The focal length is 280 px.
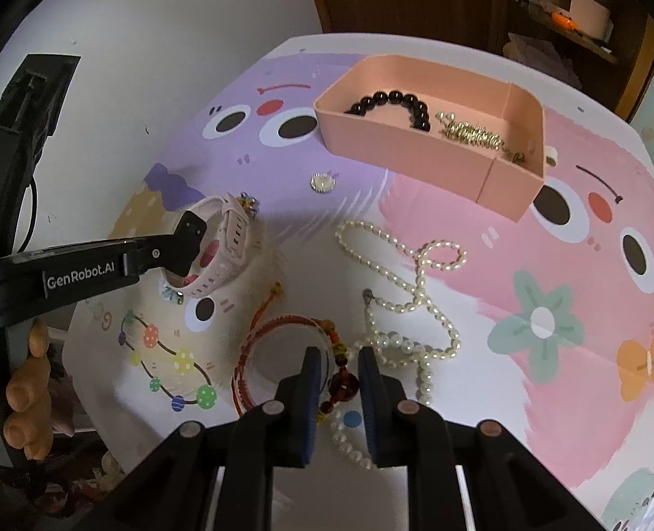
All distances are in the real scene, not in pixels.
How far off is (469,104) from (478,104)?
1.0 cm

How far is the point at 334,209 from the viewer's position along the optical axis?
0.198 m

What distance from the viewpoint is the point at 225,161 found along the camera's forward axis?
25.2 cm

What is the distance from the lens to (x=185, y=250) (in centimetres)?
16.1

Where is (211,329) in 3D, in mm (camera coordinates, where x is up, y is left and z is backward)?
(-44, 83, -178)

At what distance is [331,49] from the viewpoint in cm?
33.1

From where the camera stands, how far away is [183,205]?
0.786ft

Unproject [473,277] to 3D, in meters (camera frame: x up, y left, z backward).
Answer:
(-0.007, -0.093, -0.157)

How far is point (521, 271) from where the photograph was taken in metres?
0.151

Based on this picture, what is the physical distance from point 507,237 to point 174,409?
271mm

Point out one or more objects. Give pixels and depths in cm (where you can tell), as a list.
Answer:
- red cord bracelet (280, 327)
- pearl necklace (420, 281)
- gold chain (472, 133)
- cartoon-printed table mat (561, 252): 14.8 cm
- small round silver brooch (322, 183): 20.7 cm
- pink box (432, 128): 21.5 cm

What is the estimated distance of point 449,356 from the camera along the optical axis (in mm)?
141

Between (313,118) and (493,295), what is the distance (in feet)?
0.760

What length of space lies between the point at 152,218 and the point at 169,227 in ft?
0.126

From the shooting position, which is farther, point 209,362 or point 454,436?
point 209,362

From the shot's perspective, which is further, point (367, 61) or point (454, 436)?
point (367, 61)

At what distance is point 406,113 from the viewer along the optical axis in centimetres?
22.9

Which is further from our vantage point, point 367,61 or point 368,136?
point 367,61
